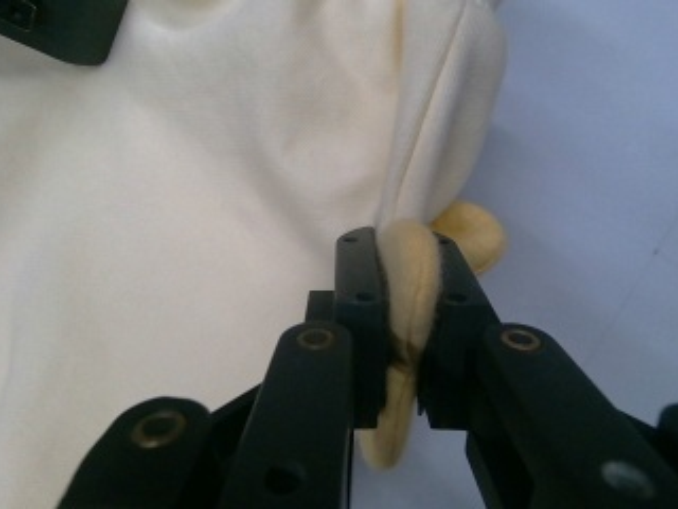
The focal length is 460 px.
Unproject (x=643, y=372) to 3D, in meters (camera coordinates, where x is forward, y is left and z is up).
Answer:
(0.115, -0.078, -0.030)

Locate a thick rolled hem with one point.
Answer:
(409,287)

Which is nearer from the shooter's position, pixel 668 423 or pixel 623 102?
pixel 668 423

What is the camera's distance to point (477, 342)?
0.236ft

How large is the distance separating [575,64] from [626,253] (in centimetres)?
5.7

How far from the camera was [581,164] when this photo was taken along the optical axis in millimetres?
127

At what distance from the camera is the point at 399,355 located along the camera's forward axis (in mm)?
85

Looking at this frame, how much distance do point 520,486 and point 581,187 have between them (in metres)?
0.092

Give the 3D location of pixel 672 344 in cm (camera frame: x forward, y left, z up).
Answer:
(11.5, -8.6, -2.3)

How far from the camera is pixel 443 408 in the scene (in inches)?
3.11

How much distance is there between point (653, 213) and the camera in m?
0.121

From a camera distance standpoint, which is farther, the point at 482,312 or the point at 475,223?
the point at 475,223

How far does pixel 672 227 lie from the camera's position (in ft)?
0.392

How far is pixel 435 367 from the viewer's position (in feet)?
0.253

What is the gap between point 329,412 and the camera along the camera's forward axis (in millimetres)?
59

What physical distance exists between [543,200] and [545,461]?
91 mm

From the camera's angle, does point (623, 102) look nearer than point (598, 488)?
No
